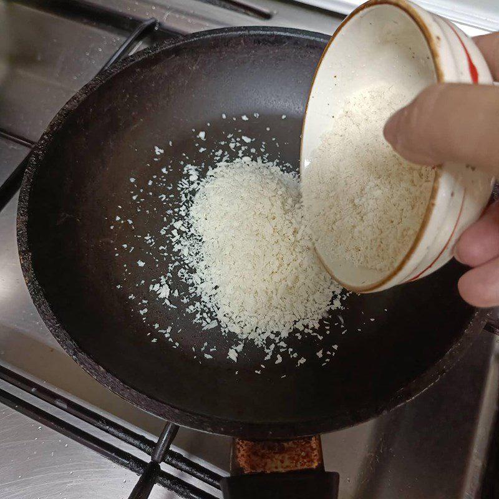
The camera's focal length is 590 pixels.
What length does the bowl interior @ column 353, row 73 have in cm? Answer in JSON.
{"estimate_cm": 10.5}
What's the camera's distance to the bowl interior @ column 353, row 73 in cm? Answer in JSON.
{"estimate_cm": 23.4}
